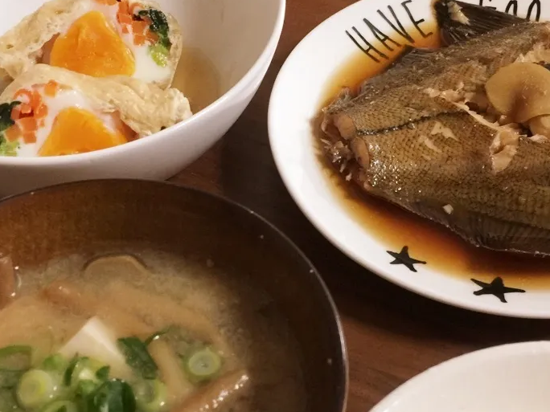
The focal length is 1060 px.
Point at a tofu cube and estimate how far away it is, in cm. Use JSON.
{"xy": [98, 348], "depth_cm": 30.6}
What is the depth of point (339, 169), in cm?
38.6
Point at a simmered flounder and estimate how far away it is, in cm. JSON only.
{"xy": [505, 142], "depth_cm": 38.3}
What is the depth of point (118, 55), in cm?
38.0
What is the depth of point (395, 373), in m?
0.327
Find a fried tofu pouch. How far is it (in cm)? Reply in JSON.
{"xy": [76, 113], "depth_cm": 34.8}
